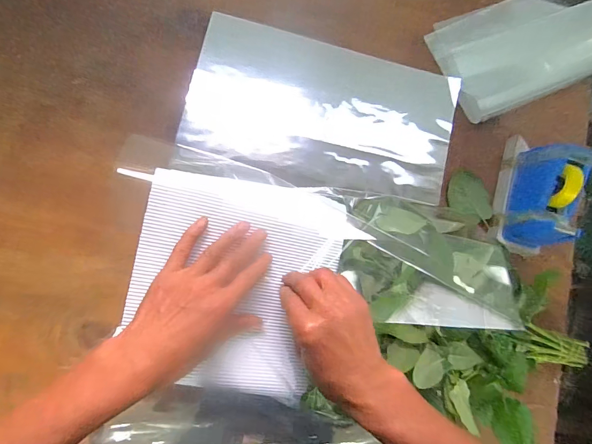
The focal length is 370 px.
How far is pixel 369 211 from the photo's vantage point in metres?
0.43

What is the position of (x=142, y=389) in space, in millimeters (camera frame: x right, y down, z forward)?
(-120, 132, 284)

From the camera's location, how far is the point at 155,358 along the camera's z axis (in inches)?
11.43

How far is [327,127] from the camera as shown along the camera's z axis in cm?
58.8

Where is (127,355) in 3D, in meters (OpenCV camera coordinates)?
(-0.134, 0.107, 0.289)

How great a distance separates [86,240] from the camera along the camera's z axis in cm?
52.2

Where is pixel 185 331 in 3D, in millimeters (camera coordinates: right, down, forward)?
(-91, 91, 302)

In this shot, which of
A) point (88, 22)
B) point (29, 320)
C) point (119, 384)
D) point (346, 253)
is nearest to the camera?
point (119, 384)

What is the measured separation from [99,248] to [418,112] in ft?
1.73

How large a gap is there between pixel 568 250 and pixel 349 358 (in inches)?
17.90

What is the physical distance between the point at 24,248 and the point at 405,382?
532 millimetres

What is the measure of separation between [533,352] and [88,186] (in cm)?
67.5

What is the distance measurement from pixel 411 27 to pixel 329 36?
0.446ft

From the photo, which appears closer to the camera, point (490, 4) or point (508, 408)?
point (508, 408)

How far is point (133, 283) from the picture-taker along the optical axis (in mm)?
345

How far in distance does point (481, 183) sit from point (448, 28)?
0.27 meters

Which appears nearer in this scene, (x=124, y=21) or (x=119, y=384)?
(x=119, y=384)

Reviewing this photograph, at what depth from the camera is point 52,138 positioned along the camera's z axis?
53.6cm

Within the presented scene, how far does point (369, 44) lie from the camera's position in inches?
24.91

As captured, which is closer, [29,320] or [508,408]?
[508,408]

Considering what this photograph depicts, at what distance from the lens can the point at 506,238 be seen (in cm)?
53.4

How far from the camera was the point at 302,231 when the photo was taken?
0.41 m

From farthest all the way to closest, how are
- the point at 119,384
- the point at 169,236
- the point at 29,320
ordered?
the point at 29,320 > the point at 169,236 > the point at 119,384
